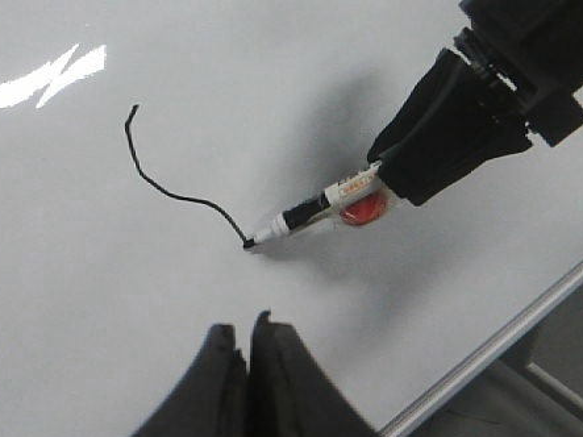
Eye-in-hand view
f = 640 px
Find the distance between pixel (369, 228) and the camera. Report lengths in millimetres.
428
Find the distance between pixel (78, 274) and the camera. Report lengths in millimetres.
327
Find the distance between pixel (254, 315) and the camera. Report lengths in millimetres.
386
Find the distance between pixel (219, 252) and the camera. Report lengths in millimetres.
370
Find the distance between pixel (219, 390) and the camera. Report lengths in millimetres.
96
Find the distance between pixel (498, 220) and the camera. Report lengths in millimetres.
493
